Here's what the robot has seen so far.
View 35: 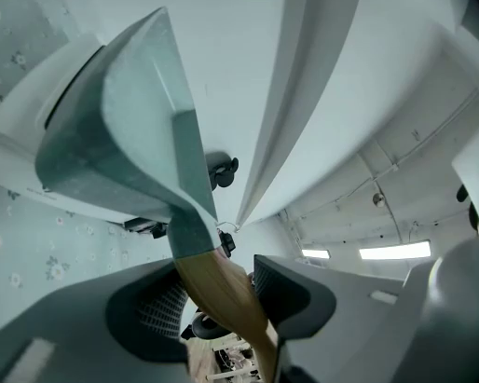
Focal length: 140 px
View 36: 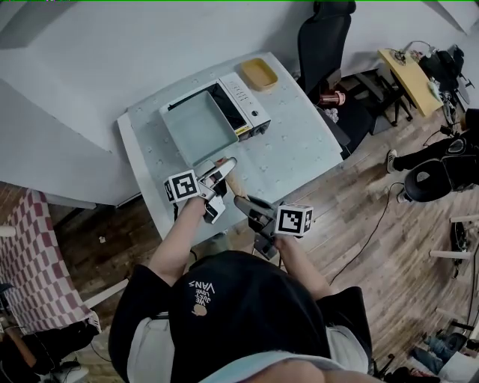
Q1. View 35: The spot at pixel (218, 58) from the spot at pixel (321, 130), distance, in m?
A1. ~0.69 m

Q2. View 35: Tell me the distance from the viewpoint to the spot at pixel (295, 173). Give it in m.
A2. ~1.31 m

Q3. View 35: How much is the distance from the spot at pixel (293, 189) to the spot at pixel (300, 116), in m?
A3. ~1.59 m

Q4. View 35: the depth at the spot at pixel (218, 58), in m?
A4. ~0.35 m

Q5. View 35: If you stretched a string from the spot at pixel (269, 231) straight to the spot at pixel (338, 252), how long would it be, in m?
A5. ~2.21 m

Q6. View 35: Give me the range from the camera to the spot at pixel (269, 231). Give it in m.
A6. ~4.65 m

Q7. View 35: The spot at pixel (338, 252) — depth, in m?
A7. ~2.95 m

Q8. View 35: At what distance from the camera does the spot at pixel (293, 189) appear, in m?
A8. ~2.11 m

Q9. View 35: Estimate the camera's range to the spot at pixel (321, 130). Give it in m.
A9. ~0.76 m

